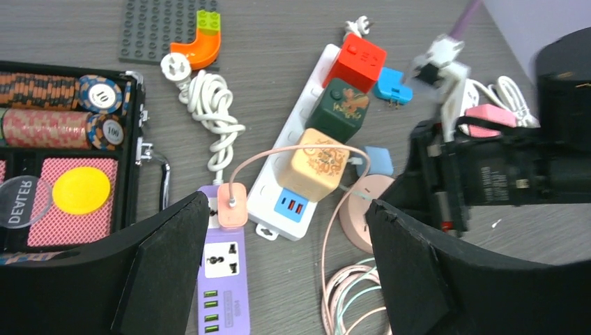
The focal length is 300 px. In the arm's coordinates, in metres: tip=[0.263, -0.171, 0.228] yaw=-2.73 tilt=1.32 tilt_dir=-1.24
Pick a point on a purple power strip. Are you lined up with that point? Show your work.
Purple power strip: pixel (222, 283)
Spot straight below the gripper: (240, 259)
Gap right in the image ≈ -0.017 m
Gap up in the image ≈ -0.023 m
Image right, in the arm's axes = (cos(yaw), sin(yaw)) = (cos(-2.73), sin(-2.73)) = (-0.916, -0.400)
Image up, in the arm's axes = (-sin(yaw), cos(yaw)) = (0.400, -0.916)
Move = gap right · image right + gap up · image up = -0.017 · (-0.916, -0.400) + (-0.023) · (0.400, -0.916) = (0.006, 0.028) m
Target = tip + move = (0.263, -0.171) + (0.006, 0.028) = (0.269, -0.143) m
Length of the move = √(0.006² + 0.028²) = 0.029 m
Lined up (within 0.02 m)? 0.029 ≥ 0.02, so no
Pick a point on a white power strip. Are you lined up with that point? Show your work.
White power strip: pixel (281, 218)
Spot straight below the gripper: (240, 259)
Gap right in the image ≈ 0.043 m
Gap up in the image ≈ 0.047 m
Image right, in the arm's axes = (cos(yaw), sin(yaw)) = (cos(-2.73), sin(-2.73)) = (-0.916, -0.400)
Image up, in the arm's axes = (-sin(yaw), cos(yaw)) = (0.400, -0.916)
Move = gap right · image right + gap up · image up = 0.043 · (-0.916, -0.400) + 0.047 · (0.400, -0.916) = (-0.021, -0.060) m
Target = tip + move = (0.263, -0.171) + (-0.021, -0.060) = (0.242, -0.231) m
Length of the move = √((-0.021)² + (-0.060)²) = 0.064 m
Lined up (within 0.02 m)? 0.064 ≥ 0.02, so no
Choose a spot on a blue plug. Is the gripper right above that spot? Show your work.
Blue plug: pixel (390, 91)
Spot straight below the gripper: (240, 259)
Gap right in the image ≈ 0.223 m
Gap up in the image ≈ 0.274 m
Image right, in the arm's axes = (cos(yaw), sin(yaw)) = (cos(-2.73), sin(-2.73)) = (-0.916, -0.400)
Image up, in the arm's axes = (-sin(yaw), cos(yaw)) = (0.400, -0.916)
Move = gap right · image right + gap up · image up = 0.223 · (-0.916, -0.400) + 0.274 · (0.400, -0.916) = (-0.095, -0.340) m
Target = tip + move = (0.263, -0.171) + (-0.095, -0.340) = (0.168, -0.511) m
Length of the move = √((-0.095)² + (-0.340)²) = 0.353 m
Lined up (within 0.02 m)? 0.353 ≥ 0.02, so no
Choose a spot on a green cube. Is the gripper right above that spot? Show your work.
Green cube: pixel (339, 111)
Spot straight below the gripper: (240, 259)
Gap right in the image ≈ 0.094 m
Gap up in the image ≈ 0.161 m
Image right, in the arm's axes = (cos(yaw), sin(yaw)) = (cos(-2.73), sin(-2.73)) = (-0.916, -0.400)
Image up, in the arm's axes = (-sin(yaw), cos(yaw)) = (0.400, -0.916)
Move = gap right · image right + gap up · image up = 0.094 · (-0.916, -0.400) + 0.161 · (0.400, -0.916) = (-0.022, -0.185) m
Target = tip + move = (0.263, -0.171) + (-0.022, -0.185) = (0.241, -0.356) m
Length of the move = √((-0.022)² + (-0.185)²) = 0.186 m
Lined up (within 0.02 m)? 0.186 ≥ 0.02, so no
